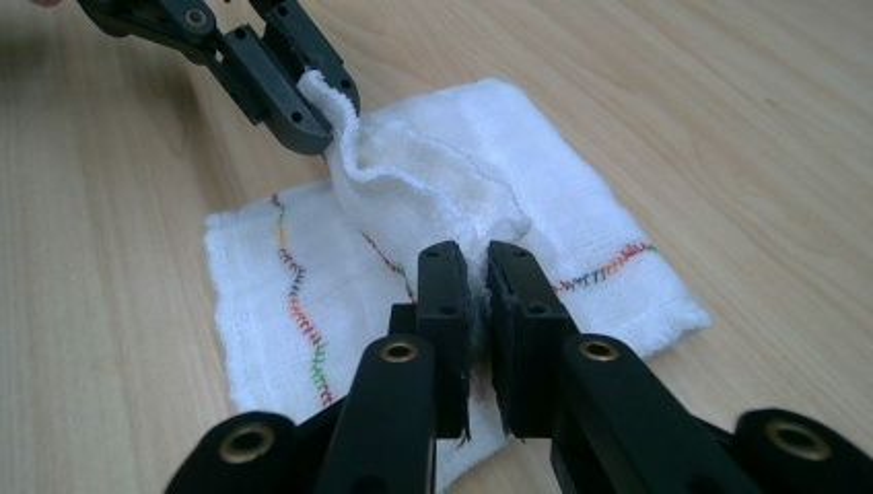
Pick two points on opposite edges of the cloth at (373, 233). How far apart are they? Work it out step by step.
Real span ≈ 16.0 cm
Endpoints: (210, 265), (608, 189)
Apparent span = √((608 - 210)² + (265 - 189)²) = 405 px
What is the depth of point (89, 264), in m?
0.181
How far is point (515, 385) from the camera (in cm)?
7.7
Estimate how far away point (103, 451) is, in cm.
14.4
